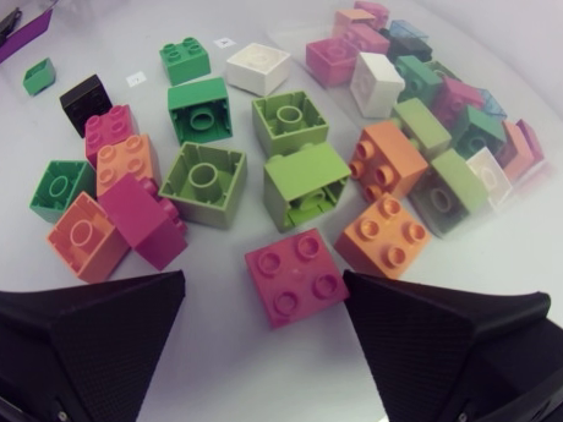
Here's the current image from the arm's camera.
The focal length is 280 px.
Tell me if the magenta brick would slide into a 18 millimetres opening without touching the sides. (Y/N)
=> N.
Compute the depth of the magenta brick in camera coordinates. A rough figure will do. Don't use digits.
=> One hundred one millimetres.
